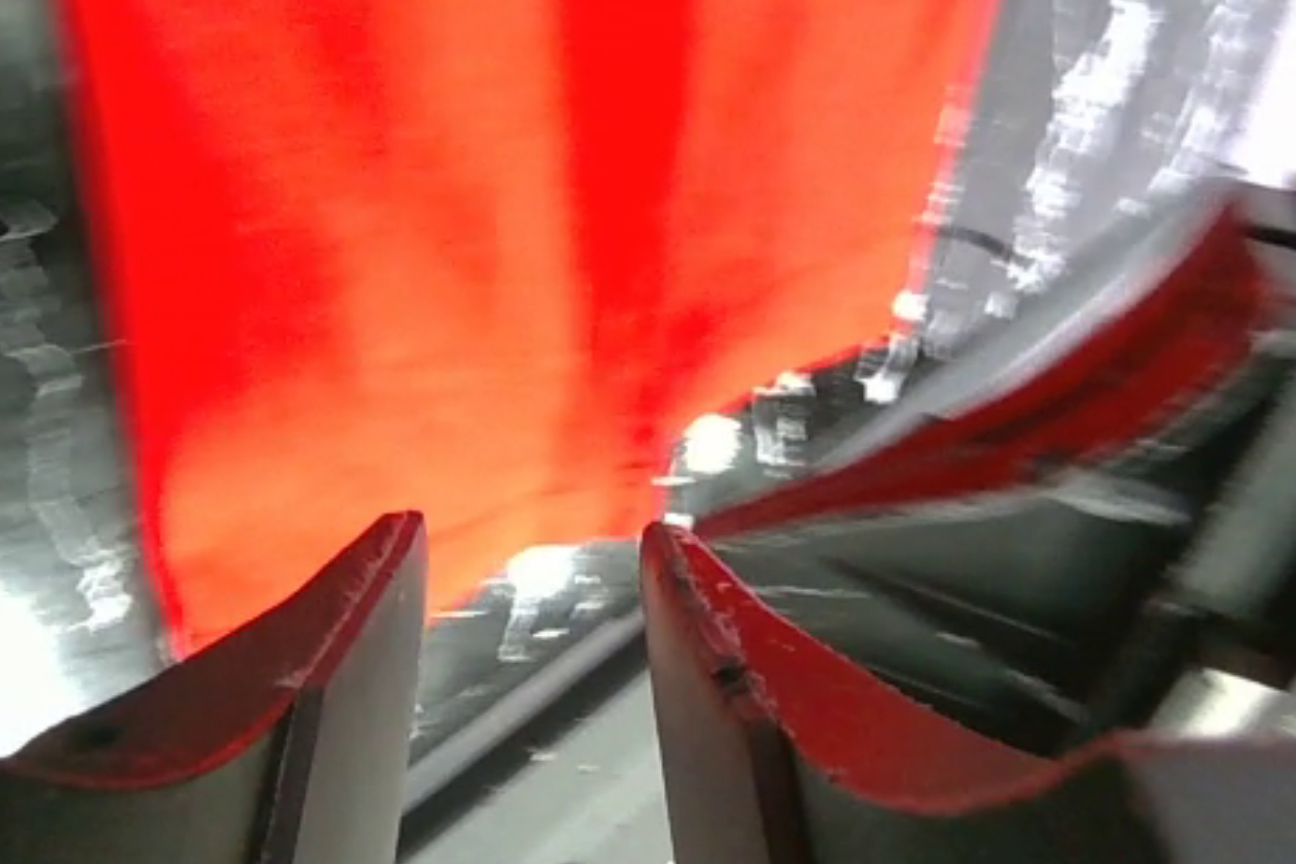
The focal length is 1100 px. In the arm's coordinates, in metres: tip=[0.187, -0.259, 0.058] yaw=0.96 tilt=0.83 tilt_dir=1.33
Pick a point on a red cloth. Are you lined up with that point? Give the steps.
Red cloth: at (520, 51)
Going straight down, the gripper lands at: (322, 401)
Error right in the picture ≈ 0.044 m
Error up in the picture ≈ 0.047 m
Picture right, in the arm's axes = (cos(yaw), sin(yaw)) = (cos(0.96), sin(0.96)) = (0.574, 0.819)
Picture up, in the arm's axes = (-sin(yaw), cos(yaw)) = (-0.819, 0.574)
Move = error right × picture right + error up × picture up = 0.044 × (0.574, 0.819) + 0.047 × (-0.819, 0.574) = (-0.013, 0.063) m
Goal = tip + move = (0.187, -0.259) + (-0.013, 0.063) = (0.174, -0.196) m
Length of the move = √((-0.013)² + 0.063²) = 0.064 m
Lined up (within 0.02 m)? 0.064 ≥ 0.02, so no
